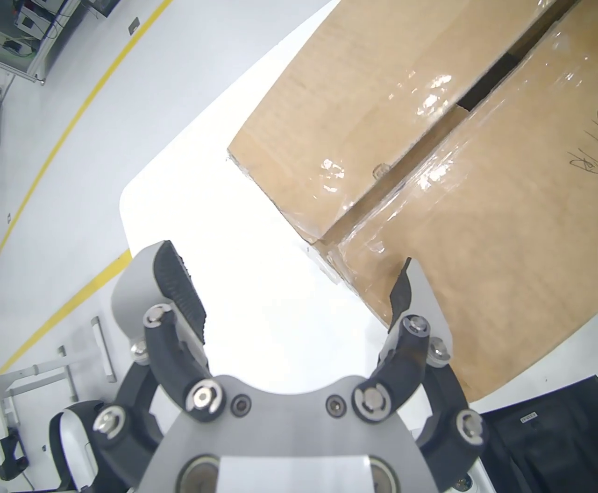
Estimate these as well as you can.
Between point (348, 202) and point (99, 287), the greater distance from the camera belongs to point (99, 287).
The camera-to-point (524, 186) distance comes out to 11.0cm.
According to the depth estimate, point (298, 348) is 33.2cm from the camera.
